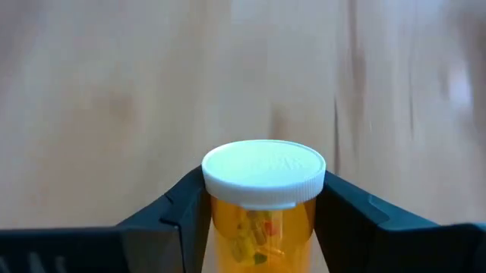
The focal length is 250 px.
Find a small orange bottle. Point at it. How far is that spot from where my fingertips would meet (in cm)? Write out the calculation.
Where the fingertips would meet: at (266, 180), depth ≈ 10.9 cm
Small orange bottle: at (263, 174), depth ≈ 7.8 cm
Forward = object depth - fingertip depth = 7.8 - 10.9 = -3.1 cm
Right of the fingertips ≈ -0.4 cm
Down from the fingertips ≈ -0.7 cm
Total distance = √(forward² + right² + down²) = √((-3.1)² + (-0.4)² + (-0.7)²) = 3.2 cm
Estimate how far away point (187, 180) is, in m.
0.088
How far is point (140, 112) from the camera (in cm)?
15.5
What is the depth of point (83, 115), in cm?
15.2
